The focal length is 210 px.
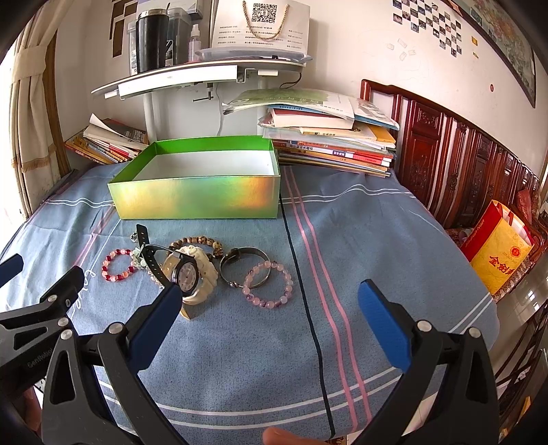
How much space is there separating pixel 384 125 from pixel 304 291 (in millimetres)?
375

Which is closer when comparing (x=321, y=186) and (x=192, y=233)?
(x=192, y=233)

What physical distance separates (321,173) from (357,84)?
1.350 ft

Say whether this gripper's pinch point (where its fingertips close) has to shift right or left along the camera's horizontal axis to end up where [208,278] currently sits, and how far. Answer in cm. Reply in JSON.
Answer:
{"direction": "left", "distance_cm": 6.4}

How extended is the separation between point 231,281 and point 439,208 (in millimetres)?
1065

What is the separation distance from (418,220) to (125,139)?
2.489 ft

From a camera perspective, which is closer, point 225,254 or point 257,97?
point 225,254

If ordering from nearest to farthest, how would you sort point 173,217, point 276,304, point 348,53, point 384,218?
point 276,304, point 173,217, point 384,218, point 348,53

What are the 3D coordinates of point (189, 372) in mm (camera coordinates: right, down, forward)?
(-73, 135, 144)

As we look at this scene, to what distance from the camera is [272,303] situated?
20.7 cm

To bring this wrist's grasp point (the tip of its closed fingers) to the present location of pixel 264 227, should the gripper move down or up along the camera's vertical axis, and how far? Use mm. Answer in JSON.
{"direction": "up", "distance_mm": 29}

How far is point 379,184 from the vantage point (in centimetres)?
43.8

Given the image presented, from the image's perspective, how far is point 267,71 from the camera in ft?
1.054

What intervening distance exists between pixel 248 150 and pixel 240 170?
2.04 inches

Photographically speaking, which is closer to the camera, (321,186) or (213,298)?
(213,298)

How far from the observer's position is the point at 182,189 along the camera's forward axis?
278mm

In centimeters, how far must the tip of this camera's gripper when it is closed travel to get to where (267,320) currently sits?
9.1

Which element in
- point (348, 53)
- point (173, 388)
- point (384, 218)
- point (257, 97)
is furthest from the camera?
point (348, 53)

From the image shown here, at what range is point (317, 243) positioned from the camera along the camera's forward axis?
27.9 centimetres

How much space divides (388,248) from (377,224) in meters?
0.059

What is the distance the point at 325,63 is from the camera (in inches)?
19.93

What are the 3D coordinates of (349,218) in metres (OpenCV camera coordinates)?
(0.127, -0.006, 0.327)

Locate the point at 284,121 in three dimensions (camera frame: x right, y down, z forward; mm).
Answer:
(28, -202, 387)

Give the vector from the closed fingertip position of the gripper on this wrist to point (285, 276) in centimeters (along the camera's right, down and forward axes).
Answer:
(1.5, 2.6, 10.7)

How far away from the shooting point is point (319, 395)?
13.3 centimetres

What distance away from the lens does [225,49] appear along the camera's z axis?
310 millimetres

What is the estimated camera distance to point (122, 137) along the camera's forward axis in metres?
0.467
